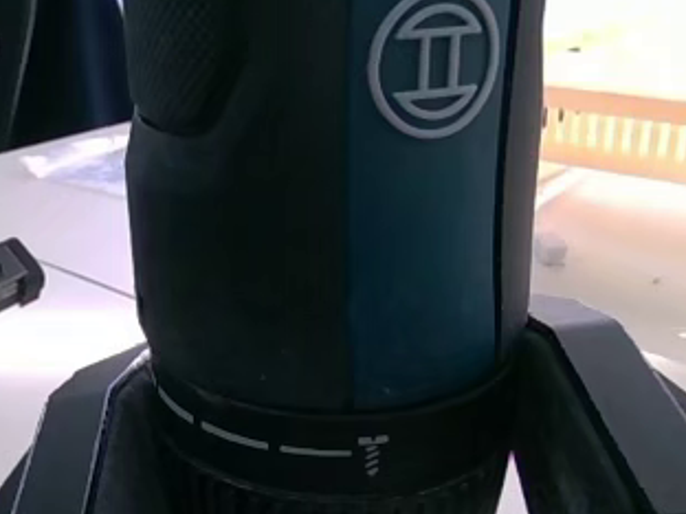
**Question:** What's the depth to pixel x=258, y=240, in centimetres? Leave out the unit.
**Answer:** 6.9

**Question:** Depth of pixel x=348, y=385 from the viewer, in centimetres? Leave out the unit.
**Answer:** 7.3

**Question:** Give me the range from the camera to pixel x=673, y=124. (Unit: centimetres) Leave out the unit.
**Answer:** 50.1

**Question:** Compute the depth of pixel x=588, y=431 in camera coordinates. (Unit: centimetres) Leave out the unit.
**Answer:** 6.9

